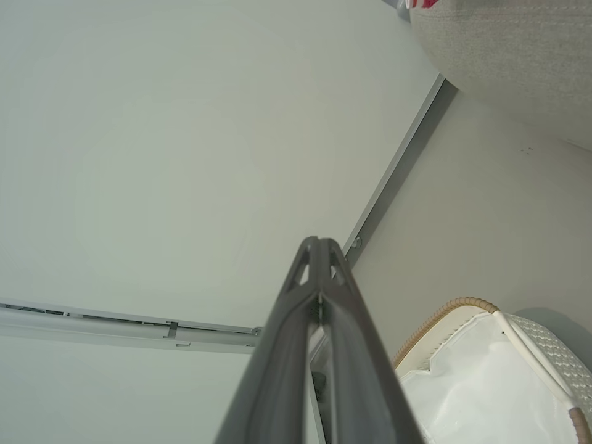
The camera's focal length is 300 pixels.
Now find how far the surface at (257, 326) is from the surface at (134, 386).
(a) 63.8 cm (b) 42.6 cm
(b)
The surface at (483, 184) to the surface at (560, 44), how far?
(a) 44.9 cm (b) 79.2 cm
(a)
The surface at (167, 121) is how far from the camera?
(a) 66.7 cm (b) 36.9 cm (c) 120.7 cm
(a)
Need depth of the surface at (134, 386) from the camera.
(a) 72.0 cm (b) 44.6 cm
(a)
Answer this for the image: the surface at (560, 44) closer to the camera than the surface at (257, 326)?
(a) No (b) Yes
(b)
